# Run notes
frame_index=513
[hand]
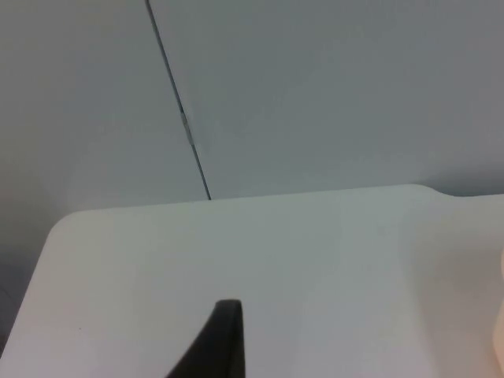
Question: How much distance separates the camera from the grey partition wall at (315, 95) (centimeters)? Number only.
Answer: 51.8

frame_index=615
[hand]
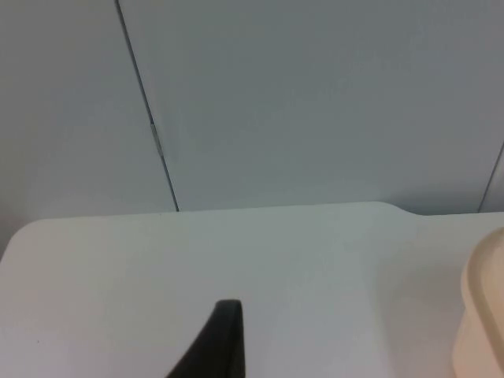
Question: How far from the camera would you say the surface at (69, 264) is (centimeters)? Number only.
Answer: 59.9

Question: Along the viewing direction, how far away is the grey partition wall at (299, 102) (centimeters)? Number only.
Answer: 51.6

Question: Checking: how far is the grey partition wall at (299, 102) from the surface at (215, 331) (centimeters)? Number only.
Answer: 43.9

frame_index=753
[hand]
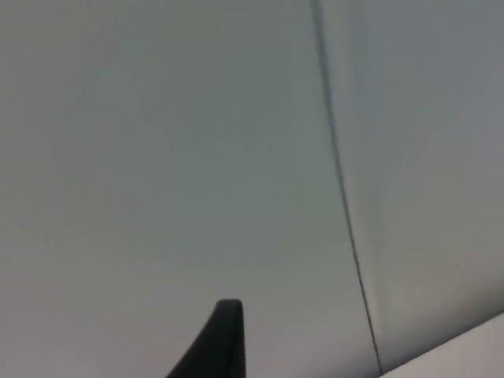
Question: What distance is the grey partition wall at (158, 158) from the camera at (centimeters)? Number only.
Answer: 34.4

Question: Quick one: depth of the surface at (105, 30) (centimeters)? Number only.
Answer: 29.0

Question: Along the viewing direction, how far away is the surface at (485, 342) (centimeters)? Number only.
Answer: 55.6

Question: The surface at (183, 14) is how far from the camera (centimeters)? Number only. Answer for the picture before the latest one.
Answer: 44.1

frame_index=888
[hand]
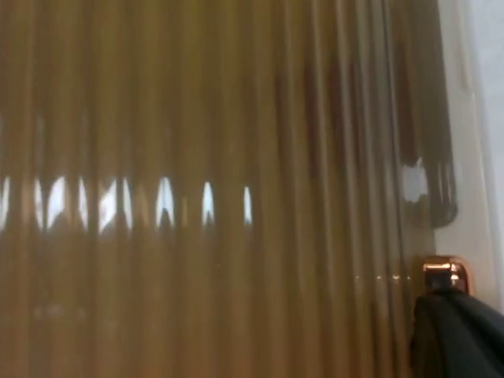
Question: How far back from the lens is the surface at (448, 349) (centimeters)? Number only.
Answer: 9.1

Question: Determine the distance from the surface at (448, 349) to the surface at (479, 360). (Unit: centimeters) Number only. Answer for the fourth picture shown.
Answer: 0.6

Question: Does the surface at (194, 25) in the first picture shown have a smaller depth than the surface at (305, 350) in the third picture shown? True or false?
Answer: True

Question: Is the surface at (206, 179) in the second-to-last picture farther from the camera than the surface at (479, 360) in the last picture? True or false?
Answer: True

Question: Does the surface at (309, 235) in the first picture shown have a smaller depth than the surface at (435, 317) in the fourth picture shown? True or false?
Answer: False

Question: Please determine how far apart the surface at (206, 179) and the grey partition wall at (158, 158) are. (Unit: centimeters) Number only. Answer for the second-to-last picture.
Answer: 4.1

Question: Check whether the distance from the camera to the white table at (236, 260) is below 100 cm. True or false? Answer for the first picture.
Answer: True

